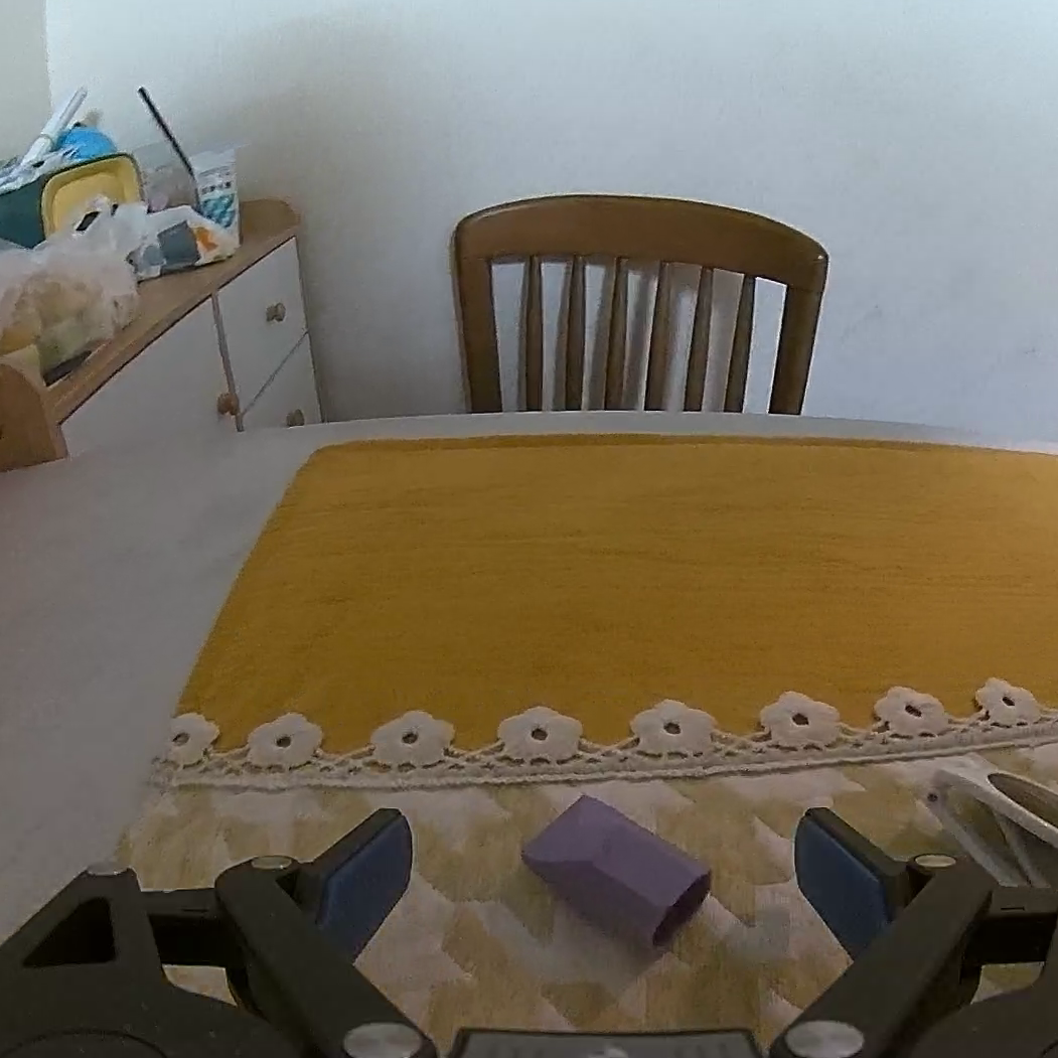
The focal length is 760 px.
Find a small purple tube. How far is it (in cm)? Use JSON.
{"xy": [616, 883], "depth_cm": 14.6}
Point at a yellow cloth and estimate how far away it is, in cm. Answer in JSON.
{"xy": [765, 573], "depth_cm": 24.8}
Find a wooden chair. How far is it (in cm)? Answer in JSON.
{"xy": [641, 227], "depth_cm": 77.3}
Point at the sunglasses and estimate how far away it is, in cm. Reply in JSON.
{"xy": [1046, 824], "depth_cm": 15.1}
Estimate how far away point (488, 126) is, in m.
0.74
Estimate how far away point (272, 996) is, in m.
0.07
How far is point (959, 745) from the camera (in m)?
0.19
